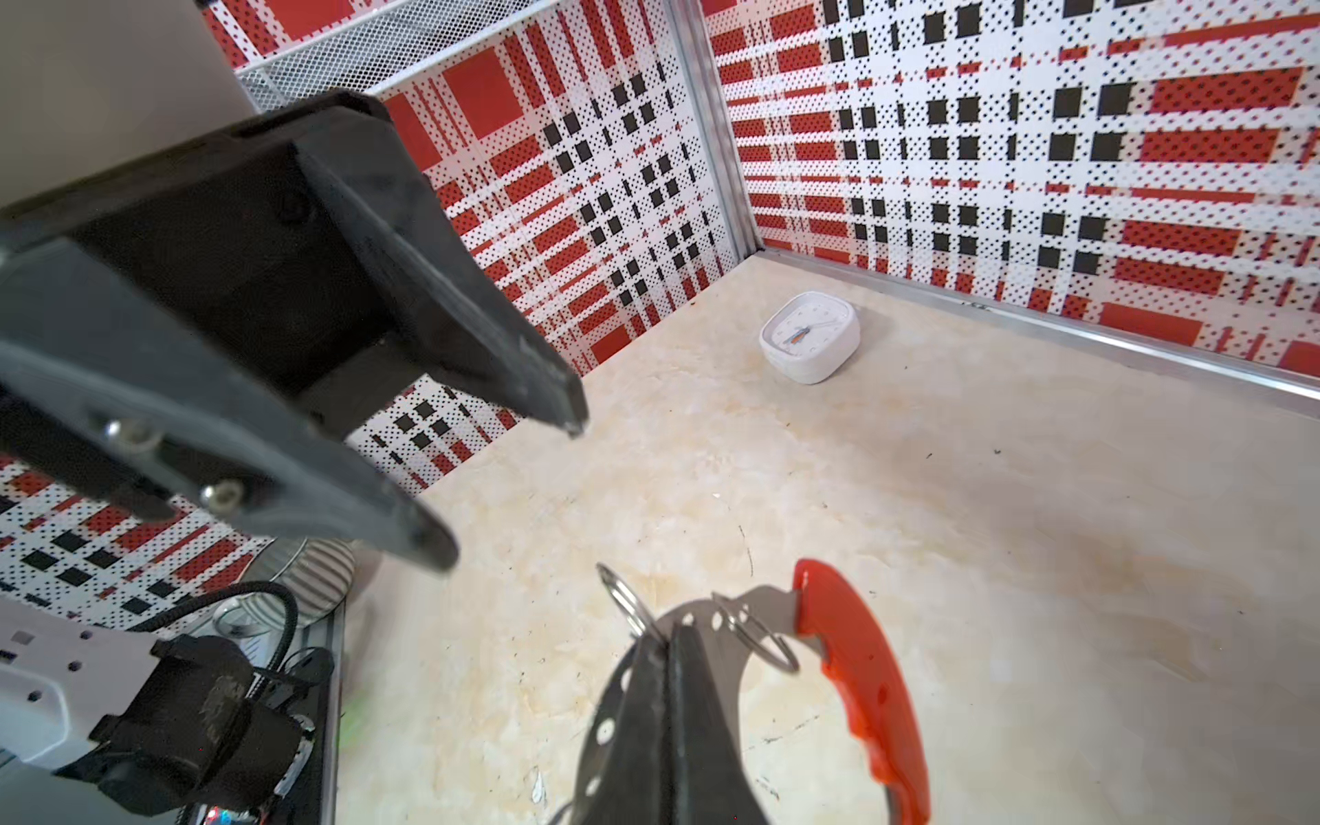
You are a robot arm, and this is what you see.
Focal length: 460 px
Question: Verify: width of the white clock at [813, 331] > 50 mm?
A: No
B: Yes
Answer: B

